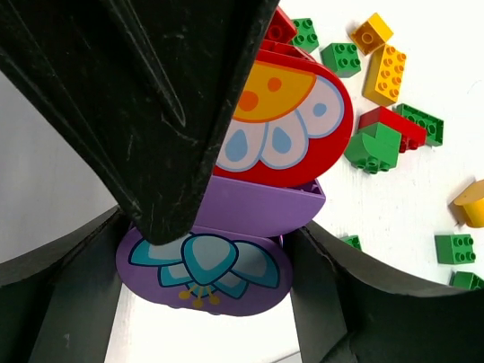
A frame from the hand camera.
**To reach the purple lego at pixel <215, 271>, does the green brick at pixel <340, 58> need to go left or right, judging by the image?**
left

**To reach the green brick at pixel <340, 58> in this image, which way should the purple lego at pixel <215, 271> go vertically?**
up

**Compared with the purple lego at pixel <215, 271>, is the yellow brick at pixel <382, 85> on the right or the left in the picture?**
right

